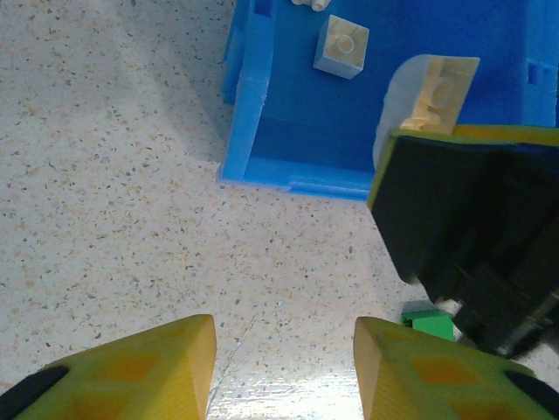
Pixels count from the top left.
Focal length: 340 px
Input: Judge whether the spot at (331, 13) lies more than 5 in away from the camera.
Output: Yes.
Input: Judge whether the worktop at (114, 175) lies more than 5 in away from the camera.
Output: Yes.
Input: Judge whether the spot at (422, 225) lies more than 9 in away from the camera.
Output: No.
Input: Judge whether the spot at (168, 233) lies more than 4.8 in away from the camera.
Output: Yes.
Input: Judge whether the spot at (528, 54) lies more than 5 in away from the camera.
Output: Yes.
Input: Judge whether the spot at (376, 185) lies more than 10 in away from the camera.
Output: No.
